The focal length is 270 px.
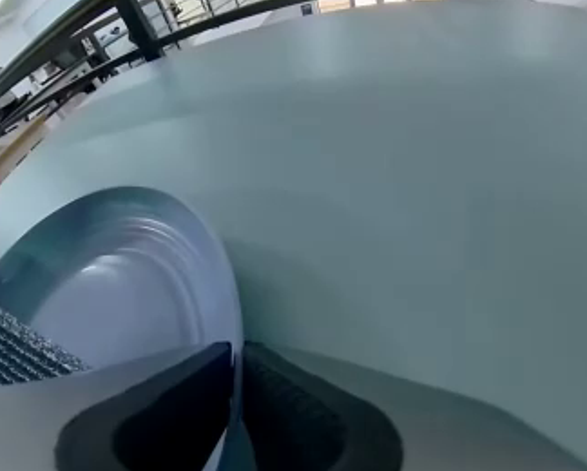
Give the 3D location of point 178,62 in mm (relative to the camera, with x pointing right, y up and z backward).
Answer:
(-232, 369, -477)

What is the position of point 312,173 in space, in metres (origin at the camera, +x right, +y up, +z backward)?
(0.014, 0.044, -0.195)

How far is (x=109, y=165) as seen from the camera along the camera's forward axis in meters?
0.273

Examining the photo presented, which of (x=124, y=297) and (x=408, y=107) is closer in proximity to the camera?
(x=124, y=297)

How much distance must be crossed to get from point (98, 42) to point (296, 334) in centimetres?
297.3

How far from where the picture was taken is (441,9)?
1.211ft

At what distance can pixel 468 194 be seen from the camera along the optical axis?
0.520 feet

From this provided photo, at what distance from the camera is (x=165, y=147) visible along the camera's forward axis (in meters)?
0.263

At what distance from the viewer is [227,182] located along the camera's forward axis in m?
0.207

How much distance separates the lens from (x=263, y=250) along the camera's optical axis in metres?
0.163

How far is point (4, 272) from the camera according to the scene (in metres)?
0.149

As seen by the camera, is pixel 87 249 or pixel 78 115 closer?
pixel 87 249

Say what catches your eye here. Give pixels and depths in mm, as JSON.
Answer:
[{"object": "round pale blue plate", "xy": [115, 283], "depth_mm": 158}]

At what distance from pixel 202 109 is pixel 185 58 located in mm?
313

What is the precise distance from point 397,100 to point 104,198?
260 millimetres

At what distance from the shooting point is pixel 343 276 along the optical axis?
0.145 m

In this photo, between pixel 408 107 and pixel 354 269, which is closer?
pixel 354 269

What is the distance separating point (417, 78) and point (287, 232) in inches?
8.43
